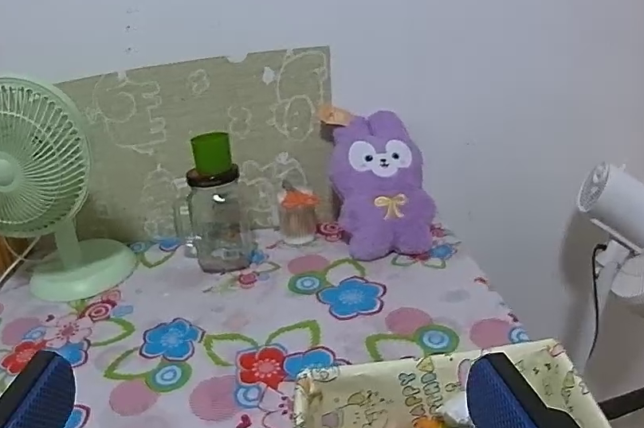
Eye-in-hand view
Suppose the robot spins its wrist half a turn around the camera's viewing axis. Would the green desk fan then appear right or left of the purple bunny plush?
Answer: Right.
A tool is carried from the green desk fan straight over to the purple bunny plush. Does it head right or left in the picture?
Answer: Right.
